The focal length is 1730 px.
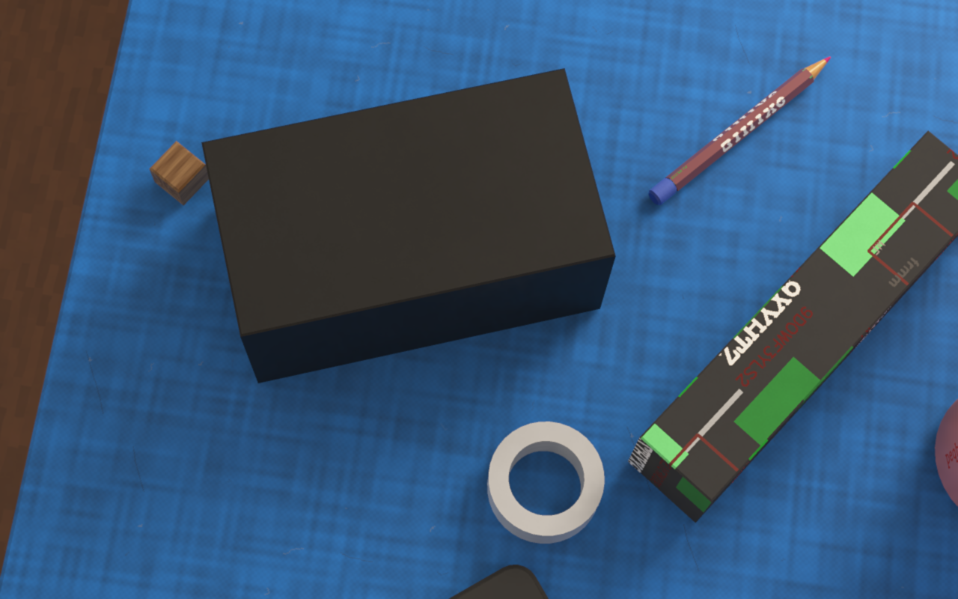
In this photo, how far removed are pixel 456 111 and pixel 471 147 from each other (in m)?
0.017

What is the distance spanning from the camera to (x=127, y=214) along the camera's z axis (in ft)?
2.562

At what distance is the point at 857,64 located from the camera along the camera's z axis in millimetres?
812

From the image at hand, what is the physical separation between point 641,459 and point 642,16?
0.718 feet

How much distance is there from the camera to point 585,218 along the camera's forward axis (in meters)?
0.707

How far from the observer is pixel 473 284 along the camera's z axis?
2.289ft

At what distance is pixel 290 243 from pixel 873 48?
301mm

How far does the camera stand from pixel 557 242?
70.4 centimetres

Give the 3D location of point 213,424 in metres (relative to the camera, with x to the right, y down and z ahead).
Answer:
(-0.115, 0.054, 0.752)

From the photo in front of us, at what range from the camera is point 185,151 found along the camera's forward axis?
30.39 inches

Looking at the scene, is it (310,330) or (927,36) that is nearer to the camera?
(310,330)

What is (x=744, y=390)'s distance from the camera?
0.713 metres

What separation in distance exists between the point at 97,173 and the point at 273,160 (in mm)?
116

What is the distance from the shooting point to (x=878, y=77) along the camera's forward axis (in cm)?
81.0

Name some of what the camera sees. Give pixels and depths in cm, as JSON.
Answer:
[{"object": "box", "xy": [803, 332], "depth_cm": 72.2}]

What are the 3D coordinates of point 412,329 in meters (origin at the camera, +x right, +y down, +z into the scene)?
(-0.028, 0.013, 0.734)

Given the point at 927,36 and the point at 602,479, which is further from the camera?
the point at 927,36
